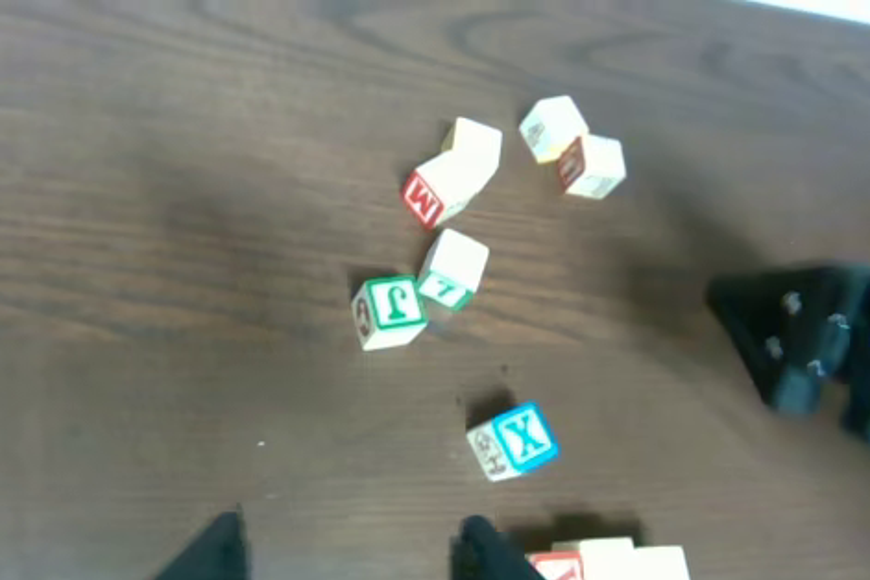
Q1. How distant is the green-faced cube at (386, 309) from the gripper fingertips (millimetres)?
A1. 230 millimetres.

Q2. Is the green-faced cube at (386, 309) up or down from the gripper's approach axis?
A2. Down.

